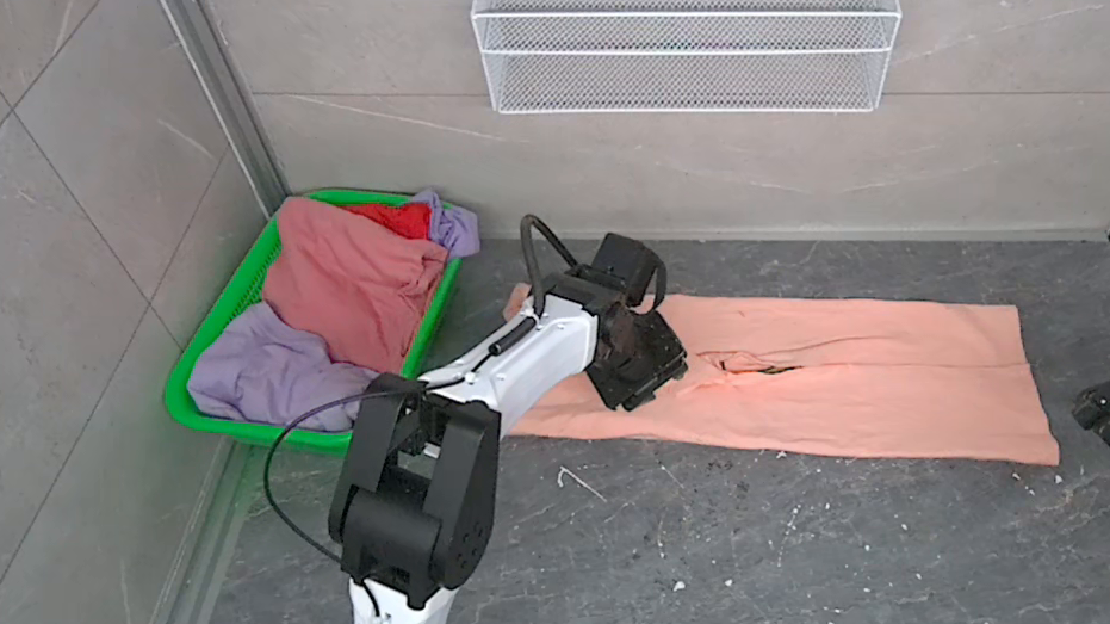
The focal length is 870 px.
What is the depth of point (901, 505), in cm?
97.1
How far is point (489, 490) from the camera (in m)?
0.588
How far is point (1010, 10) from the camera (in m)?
0.998
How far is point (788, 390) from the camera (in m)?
1.058
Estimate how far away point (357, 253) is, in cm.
105.2
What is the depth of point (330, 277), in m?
1.074
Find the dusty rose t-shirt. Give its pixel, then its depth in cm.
(361, 286), 107.0 cm
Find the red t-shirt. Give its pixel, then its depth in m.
(414, 220), 1.077 m
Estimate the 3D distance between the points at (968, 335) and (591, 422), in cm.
49.6
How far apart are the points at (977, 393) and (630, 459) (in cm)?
43.1
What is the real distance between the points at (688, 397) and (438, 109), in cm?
48.1
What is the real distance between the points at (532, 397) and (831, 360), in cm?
51.1
